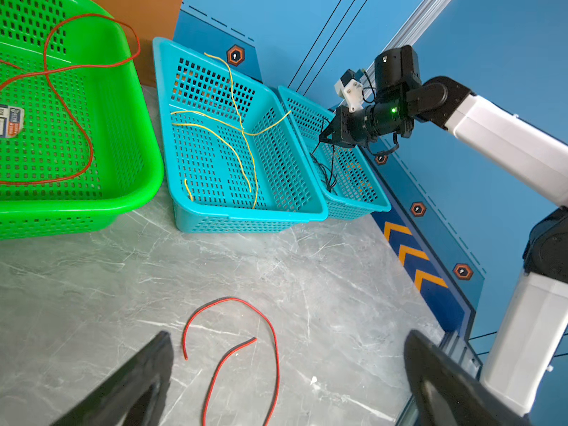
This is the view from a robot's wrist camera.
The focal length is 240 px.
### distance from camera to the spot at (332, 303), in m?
0.451

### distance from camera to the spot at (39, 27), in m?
0.363

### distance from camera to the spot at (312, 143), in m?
0.770

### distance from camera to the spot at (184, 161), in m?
0.433

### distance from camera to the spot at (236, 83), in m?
0.520

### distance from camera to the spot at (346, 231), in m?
0.612

